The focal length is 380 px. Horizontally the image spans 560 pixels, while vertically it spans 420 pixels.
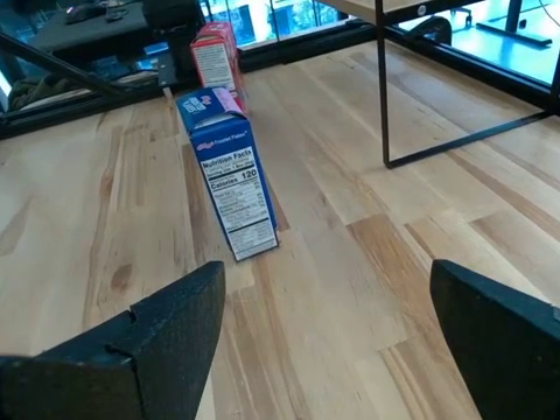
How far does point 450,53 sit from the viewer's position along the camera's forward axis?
552 mm

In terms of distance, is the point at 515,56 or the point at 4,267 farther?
the point at 515,56

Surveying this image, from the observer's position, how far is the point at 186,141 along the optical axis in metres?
0.523

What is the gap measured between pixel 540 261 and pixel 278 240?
202 mm

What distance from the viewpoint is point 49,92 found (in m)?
0.791

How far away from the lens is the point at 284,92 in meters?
0.594

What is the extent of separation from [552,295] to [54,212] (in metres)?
0.485

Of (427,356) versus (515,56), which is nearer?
(427,356)

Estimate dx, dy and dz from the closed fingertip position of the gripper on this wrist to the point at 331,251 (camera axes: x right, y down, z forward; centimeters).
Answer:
(2.7, 1.6, 20.2)

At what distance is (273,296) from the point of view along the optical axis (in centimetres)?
28.6

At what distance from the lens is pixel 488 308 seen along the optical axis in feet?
0.251

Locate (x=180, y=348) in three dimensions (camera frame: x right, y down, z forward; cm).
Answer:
(-2.0, 2.8, 7.6)

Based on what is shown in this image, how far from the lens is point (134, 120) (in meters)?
0.620

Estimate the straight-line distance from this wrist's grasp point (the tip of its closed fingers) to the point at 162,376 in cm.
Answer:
5.5

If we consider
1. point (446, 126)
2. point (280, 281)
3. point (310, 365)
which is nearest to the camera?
point (310, 365)

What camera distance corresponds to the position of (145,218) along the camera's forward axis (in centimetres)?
39.9

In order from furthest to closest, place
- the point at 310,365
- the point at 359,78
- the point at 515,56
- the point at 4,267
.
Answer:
the point at 515,56
the point at 359,78
the point at 4,267
the point at 310,365

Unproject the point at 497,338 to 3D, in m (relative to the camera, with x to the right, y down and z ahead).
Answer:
(0.044, 0.026, 0.074)

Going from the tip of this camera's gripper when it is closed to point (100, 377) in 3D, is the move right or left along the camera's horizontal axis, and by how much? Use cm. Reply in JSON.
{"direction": "left", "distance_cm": 4.0}

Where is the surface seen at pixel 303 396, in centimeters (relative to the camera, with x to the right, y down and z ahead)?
(1.4, 11.0, 22.4)

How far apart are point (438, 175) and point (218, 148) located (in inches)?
8.68

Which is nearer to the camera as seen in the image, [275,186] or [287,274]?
[287,274]

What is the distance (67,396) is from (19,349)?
0.315 meters

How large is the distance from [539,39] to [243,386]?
11.377 ft

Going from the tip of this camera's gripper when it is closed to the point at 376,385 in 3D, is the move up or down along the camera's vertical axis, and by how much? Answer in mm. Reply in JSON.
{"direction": "down", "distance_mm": 85}

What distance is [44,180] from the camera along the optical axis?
0.515 meters
